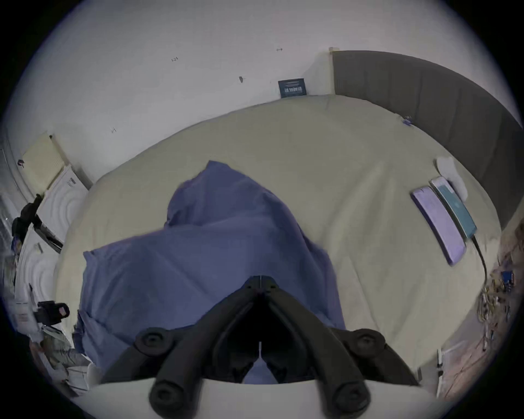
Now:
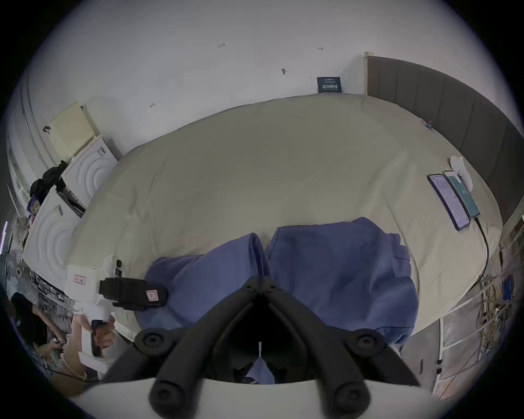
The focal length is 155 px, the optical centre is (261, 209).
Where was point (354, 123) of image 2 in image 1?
[315, 131]
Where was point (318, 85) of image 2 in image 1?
[280, 90]
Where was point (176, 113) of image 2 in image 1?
[137, 136]
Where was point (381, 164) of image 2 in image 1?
[346, 189]
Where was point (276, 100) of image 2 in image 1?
[235, 112]
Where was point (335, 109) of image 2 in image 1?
[295, 116]
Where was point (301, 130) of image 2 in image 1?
[249, 151]
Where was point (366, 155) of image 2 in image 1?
[326, 178]
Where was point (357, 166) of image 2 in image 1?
[310, 197]
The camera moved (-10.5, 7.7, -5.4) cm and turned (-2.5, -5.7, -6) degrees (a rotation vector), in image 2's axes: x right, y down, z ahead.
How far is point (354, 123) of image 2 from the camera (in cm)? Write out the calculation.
In image 1: (315, 131)
Lens distortion: too large to triangulate
Depth ≈ 42.8 cm
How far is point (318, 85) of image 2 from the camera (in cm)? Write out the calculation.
In image 1: (280, 90)
Lens distortion: too large to triangulate
Depth ≈ 79.3 cm
